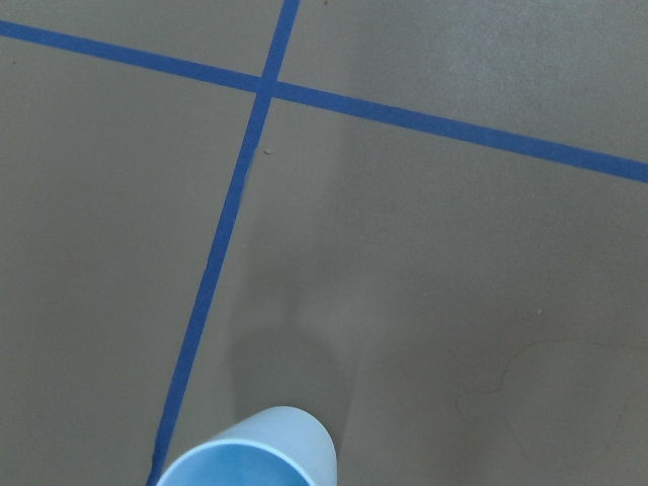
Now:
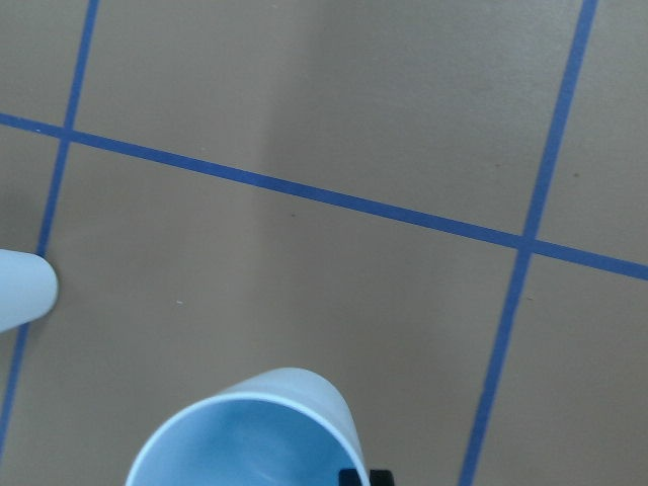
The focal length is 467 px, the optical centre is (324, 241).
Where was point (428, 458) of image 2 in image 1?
[143, 352]
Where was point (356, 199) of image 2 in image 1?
[81, 39]
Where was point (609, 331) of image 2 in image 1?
[355, 189]
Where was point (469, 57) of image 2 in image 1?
out of view
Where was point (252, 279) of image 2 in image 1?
out of view
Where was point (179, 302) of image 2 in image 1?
out of view
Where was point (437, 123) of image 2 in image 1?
out of view
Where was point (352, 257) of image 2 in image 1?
[72, 108]
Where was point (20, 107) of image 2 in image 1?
out of view
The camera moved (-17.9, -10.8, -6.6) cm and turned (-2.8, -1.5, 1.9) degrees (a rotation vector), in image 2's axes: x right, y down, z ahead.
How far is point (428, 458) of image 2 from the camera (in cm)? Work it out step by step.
Match in image 1: (143, 352)
Lens distortion: small
Without the rotation = (143, 352) rotated by (2.8, 1.5, -1.9) degrees = (162, 333)
Disparity in x = 162 - 428 = -266 px
Pixels from centre = 162 - 324 = -162 px
Depth = (focal length × move right - pixels from centre × move ahead) / disparity = (467 × (-17.9) - (-162) × (-6.6)) / (-266) = (-8359.3 - 1069.2) / (-266) = -9428.5 / (-266) = 35.4 cm
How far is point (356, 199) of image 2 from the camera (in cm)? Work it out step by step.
Match in image 1: (81, 39)
Lens distortion: small
Without the rotation = (81, 39) rotated by (2.8, 1.5, -1.9) degrees = (84, 22)
Disparity in x = 84 - 356 = -272 px
Pixels from centre = 84 - 324 = -240 px
Depth = (focal length × move right - pixels from centre × move ahead) / disparity = (467 × (-17.9) - (-240) × (-6.6)) / (-272) = (-8359.3 - 1584) / (-272) = -9943.3 / (-272) = 36.6 cm
